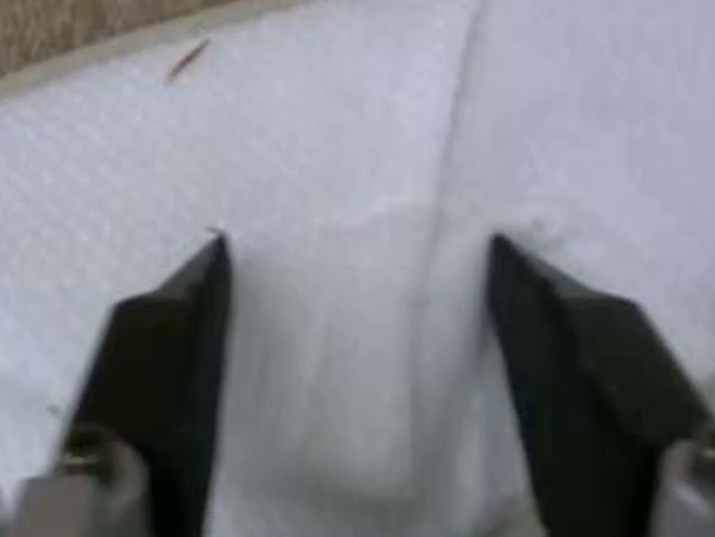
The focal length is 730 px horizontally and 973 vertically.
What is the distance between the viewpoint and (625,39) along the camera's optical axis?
14.6cm

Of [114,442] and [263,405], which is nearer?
[114,442]

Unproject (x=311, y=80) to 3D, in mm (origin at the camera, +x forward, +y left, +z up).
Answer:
(145, 10, 28)

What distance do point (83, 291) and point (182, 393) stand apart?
0.06m

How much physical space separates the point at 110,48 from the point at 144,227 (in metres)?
0.04

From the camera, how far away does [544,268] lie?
111mm

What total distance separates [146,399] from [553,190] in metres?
0.08

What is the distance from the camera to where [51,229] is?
13.4 centimetres

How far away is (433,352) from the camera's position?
12.4 cm

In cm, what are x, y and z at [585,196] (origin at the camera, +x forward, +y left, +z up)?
(13.3, -4.0, 1.0)

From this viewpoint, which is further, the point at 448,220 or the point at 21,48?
the point at 21,48

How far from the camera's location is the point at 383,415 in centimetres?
12.0

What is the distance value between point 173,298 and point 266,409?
30mm

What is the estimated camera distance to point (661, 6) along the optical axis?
14.9 centimetres

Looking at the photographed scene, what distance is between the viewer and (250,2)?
0.16m

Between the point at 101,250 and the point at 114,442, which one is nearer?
the point at 114,442

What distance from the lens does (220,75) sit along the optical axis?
0.15 metres

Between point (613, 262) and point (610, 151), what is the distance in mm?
17

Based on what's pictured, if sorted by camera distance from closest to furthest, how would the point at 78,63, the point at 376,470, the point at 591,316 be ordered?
the point at 591,316 < the point at 376,470 < the point at 78,63

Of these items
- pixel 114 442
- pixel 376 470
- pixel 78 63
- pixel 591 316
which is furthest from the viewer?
pixel 78 63

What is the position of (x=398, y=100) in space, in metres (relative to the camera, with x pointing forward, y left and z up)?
(0.140, -0.007, 0.024)

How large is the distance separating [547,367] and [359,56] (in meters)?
0.07

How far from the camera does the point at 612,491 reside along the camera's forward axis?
84mm
